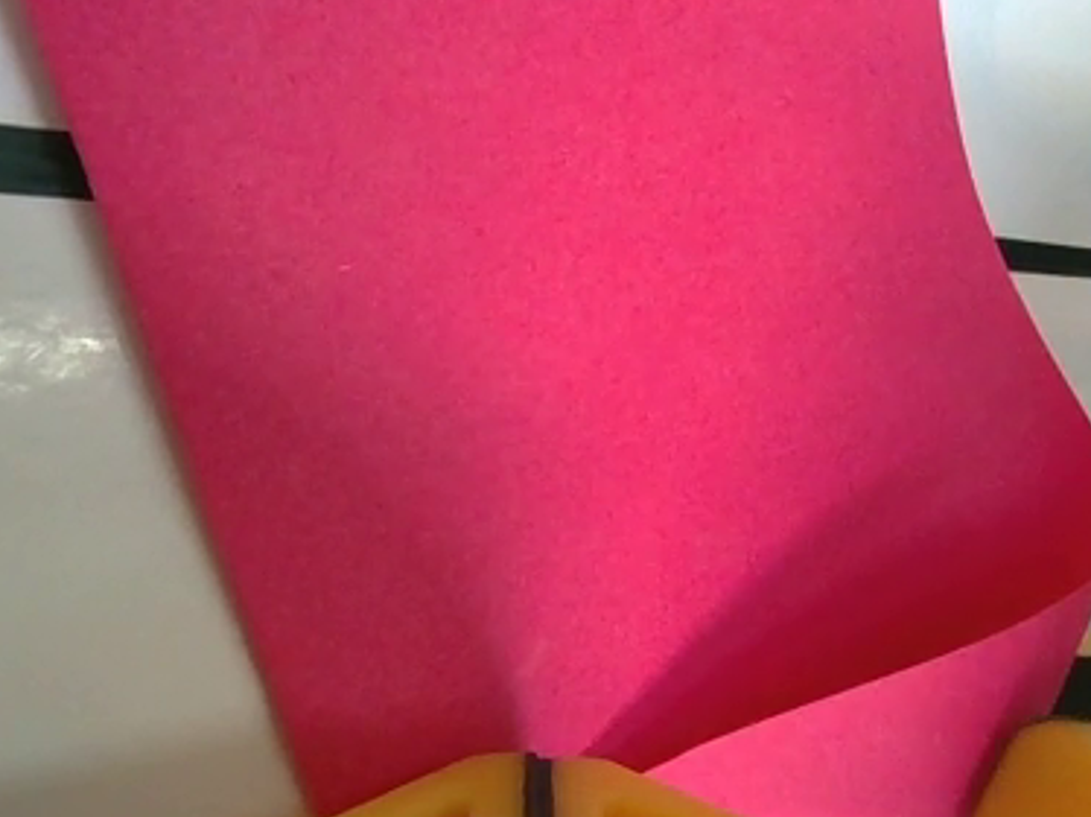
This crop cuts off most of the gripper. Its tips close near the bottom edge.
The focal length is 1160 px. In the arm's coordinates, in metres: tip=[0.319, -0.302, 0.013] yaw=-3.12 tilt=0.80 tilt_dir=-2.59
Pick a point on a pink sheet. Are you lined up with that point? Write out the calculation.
Pink sheet: at (622, 404)
Going straight down, the gripper lands at: (503, 796)
Offset right in the picture ≈ 0.011 m
Offset up in the picture ≈ 0.033 m
Picture right, in the arm's axes = (cos(yaw), sin(yaw)) = (cos(-3.12), sin(-3.12)) = (-1.000, -0.022)
Picture up, in the arm's axes = (-sin(yaw), cos(yaw)) = (0.022, -1.000)
Move = offset right × picture right + offset up × picture up = 0.011 × (-1.000, -0.022) + 0.033 × (0.022, -1.000) = (-0.010, -0.033) m
Goal = tip + move = (0.319, -0.302) + (-0.010, -0.033) = (0.309, -0.335) m
Length of the move = √((-0.010)² + (-0.033)²) = 0.034 m
Lined up (within 0.02 m)? 0.034 ≥ 0.02, so no
